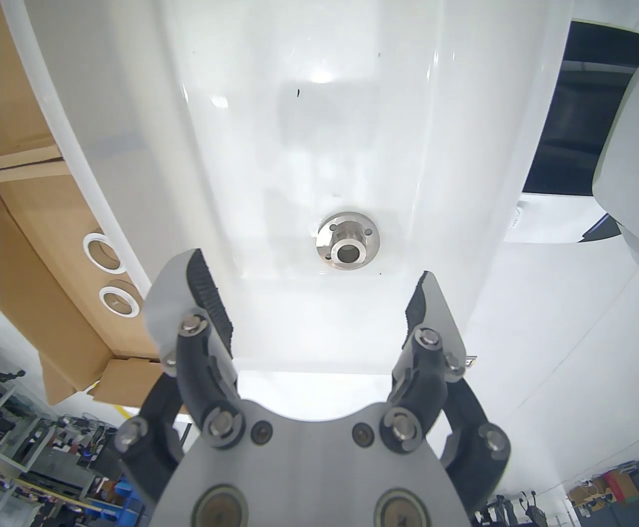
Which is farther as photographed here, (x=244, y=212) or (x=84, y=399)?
(x=84, y=399)

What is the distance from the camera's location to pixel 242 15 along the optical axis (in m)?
0.135

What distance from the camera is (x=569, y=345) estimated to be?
1.238m

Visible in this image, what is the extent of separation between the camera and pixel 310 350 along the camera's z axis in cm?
31.7

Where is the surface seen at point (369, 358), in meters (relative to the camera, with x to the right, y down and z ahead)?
(0.078, 0.122, 0.319)

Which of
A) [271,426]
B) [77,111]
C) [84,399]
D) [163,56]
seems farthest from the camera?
[84,399]

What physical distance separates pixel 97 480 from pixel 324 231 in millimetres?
4645

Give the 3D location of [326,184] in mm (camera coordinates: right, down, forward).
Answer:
(12, -67, 191)

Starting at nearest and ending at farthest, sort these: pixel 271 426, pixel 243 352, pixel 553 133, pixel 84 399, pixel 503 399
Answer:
pixel 271 426
pixel 243 352
pixel 553 133
pixel 503 399
pixel 84 399

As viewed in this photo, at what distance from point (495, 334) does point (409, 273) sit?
1379 mm

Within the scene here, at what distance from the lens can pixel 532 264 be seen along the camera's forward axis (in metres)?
0.959

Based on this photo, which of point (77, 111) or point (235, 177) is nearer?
point (77, 111)

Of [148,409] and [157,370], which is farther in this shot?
[157,370]

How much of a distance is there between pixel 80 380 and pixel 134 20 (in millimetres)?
445

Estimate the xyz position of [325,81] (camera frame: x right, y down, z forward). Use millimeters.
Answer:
(9, -123, 152)

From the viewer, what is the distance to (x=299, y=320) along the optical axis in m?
0.284

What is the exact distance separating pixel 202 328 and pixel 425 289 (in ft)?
0.314

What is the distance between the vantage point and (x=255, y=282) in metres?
0.257

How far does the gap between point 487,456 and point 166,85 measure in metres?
0.255

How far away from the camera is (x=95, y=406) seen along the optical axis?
2.252 m

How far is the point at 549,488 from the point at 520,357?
12.689 feet

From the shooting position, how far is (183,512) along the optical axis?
4.7 cm

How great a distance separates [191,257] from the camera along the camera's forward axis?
10.8cm
